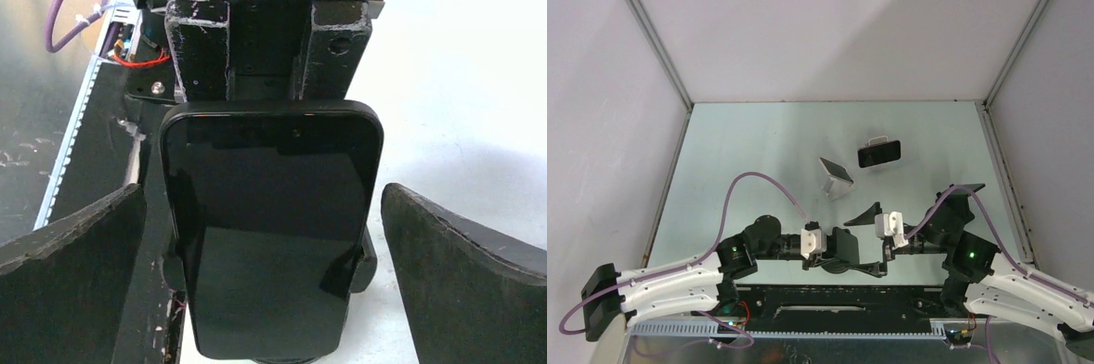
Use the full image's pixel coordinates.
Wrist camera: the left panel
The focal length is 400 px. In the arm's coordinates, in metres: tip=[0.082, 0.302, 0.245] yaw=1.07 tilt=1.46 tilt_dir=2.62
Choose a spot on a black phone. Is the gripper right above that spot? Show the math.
Black phone: at (270, 227)
Going straight down, the gripper lands at: (261, 191)
Offset right in the picture ≈ 0.004 m
Offset up in the picture ≈ -0.013 m
Picture right, in the arm's axes = (cos(yaw), sin(yaw)) = (cos(1.07), sin(1.07)) = (0.480, 0.877)
Picture up, in the arm's axes = (-sin(yaw), cos(yaw)) = (-0.877, 0.480)
Move = offset right × picture right + offset up × picture up = 0.004 × (0.480, 0.877) + (-0.013) × (-0.877, 0.480) = (0.013, -0.003) m
Target = tip + move = (0.082, 0.302) + (0.013, -0.003) = (0.095, 0.299) m
Distance to move = √(0.013² + (-0.003)²) = 0.013 m
Lined up (within 0.02 m)? 0.013 < 0.02, so yes
